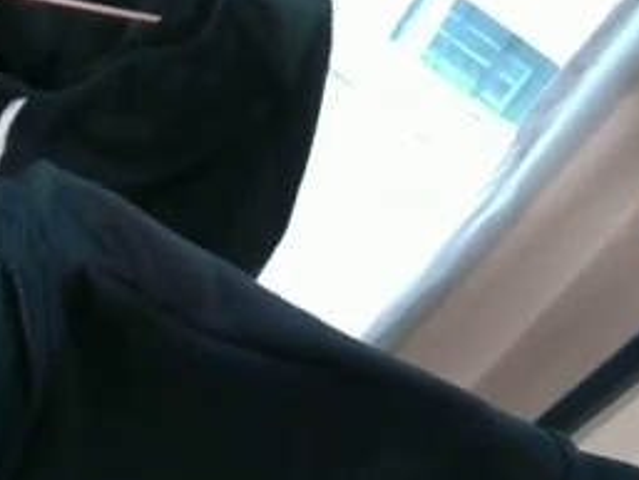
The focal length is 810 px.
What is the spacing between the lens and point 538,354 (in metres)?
0.660

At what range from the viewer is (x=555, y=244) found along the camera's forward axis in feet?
1.969

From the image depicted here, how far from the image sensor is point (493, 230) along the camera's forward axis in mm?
597

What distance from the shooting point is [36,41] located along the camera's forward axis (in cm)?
48.1

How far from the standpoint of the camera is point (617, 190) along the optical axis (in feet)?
1.853

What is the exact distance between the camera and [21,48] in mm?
480

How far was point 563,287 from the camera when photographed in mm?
618

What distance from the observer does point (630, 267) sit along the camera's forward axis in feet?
1.946
